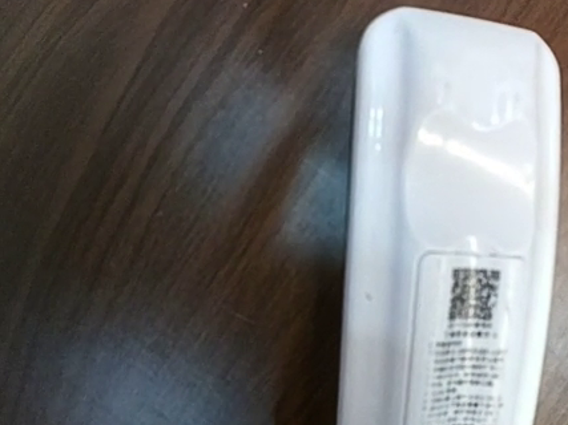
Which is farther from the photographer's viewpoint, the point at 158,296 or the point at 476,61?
the point at 158,296

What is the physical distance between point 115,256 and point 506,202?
97 millimetres

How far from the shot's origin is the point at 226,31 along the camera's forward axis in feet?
0.380

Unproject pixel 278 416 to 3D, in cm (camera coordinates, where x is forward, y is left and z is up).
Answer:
(10.8, 0.2, -5.2)

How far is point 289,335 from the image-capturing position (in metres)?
0.109

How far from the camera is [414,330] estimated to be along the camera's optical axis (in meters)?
0.086

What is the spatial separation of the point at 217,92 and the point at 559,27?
0.101 metres

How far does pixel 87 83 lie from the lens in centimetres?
11.8

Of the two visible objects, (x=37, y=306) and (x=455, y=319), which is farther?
(x=37, y=306)

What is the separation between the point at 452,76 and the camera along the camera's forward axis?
0.091 m

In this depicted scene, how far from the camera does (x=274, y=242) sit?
111 mm

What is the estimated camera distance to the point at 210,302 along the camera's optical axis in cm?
11.1

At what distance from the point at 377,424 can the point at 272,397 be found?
32 mm

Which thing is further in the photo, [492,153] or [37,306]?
[37,306]

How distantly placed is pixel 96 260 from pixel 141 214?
0.018 m

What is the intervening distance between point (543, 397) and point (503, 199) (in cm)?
6.2

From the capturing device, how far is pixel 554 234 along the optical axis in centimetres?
8.9

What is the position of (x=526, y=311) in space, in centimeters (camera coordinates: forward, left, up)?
(8.5, -5.2, -2.1)

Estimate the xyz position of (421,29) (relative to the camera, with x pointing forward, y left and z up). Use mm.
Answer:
(94, -30, 43)

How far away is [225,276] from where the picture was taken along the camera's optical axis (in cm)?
11.1

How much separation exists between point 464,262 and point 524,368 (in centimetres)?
3.0
